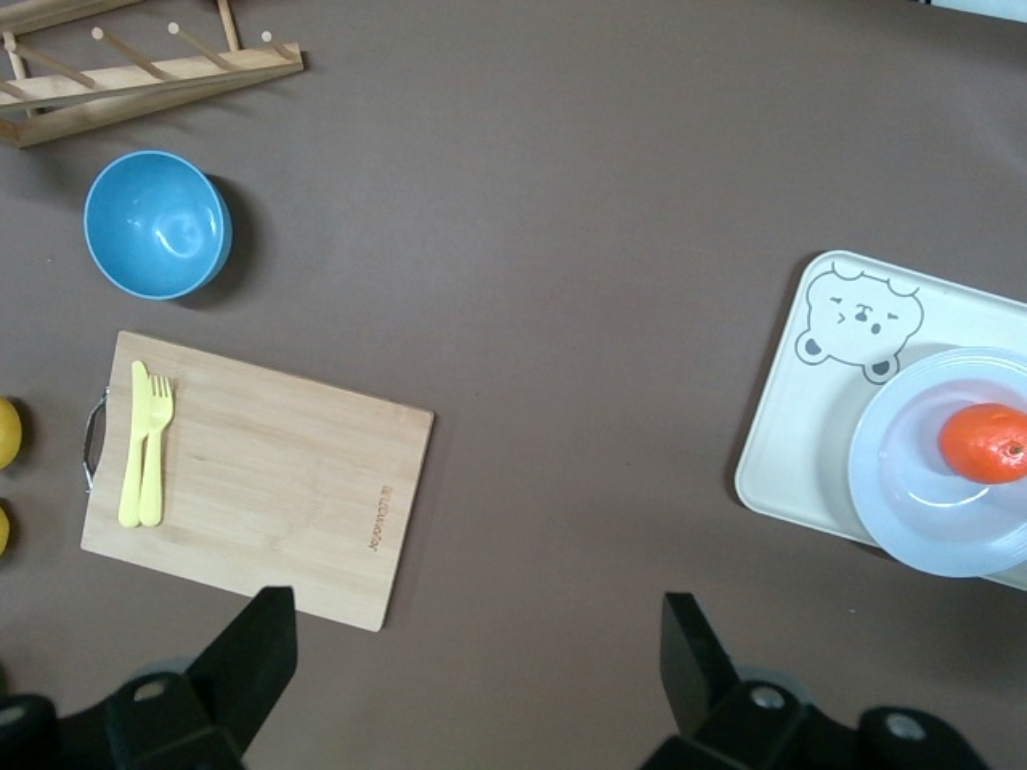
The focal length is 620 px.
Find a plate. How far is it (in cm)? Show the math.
Location: (950, 525)
Opposite edges: (937, 353), (937, 575)
Apparent span = 575 − 353 = 222 px
True span ≈ 21.7 cm
Distance = focal length × true span ÷ apparent span = 620 × 21.7 ÷ 222 = 60.6 cm
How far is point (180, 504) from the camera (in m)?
0.640
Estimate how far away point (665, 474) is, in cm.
62.6
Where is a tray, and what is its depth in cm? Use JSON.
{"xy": [832, 360], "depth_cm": 60.4}
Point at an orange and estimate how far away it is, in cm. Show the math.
Location: (982, 441)
Opposite edges: (982, 403), (982, 482)
Apparent span = 482 − 403 = 79 px
True span ≈ 7.3 cm
Distance = focal length × true span ÷ apparent span = 620 × 7.3 ÷ 79 = 57.3 cm
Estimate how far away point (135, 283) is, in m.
0.595
